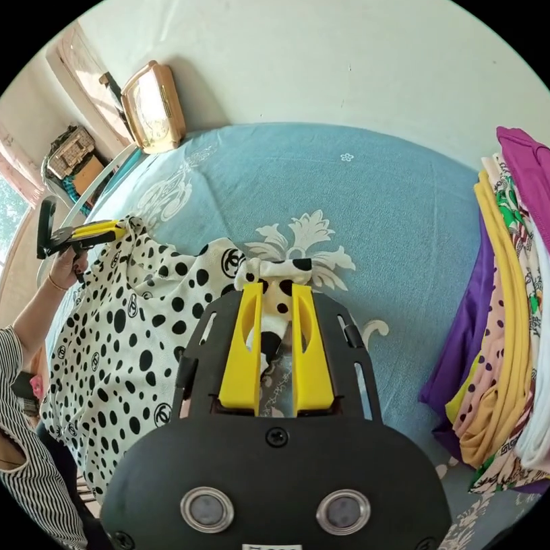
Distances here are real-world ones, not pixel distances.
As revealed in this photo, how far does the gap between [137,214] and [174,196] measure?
0.118 metres

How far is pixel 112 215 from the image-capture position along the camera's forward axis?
0.421 metres

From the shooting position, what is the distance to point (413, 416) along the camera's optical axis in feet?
0.332

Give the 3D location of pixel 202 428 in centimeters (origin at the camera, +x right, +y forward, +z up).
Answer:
(-2.1, 4.1, -4.4)

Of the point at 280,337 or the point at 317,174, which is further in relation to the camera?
the point at 317,174

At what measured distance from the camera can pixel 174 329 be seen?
0.181 metres

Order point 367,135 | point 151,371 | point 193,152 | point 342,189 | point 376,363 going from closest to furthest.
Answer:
point 376,363 < point 151,371 < point 342,189 < point 367,135 < point 193,152

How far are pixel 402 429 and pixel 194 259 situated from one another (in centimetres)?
27.2

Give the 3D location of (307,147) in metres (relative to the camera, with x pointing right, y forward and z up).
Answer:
(0.053, 0.277, 0.213)

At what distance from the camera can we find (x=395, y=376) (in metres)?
0.121

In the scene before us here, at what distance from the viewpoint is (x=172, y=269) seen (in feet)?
0.710

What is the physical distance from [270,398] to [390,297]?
138 millimetres

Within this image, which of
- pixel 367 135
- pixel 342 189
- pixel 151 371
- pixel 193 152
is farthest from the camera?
pixel 193 152

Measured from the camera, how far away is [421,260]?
0.510 feet

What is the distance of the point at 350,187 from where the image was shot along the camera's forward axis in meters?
0.216

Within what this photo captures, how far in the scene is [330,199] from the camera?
0.706ft

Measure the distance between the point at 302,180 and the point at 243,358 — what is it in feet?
0.798

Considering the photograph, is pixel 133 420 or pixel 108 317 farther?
pixel 108 317

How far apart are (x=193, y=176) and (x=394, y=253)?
1.237 feet

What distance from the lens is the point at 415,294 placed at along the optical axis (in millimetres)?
145

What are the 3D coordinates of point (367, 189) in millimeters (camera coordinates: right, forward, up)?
(114, 207, 107)

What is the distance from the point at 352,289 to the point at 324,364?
0.110 meters

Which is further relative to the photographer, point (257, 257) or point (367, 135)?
point (367, 135)
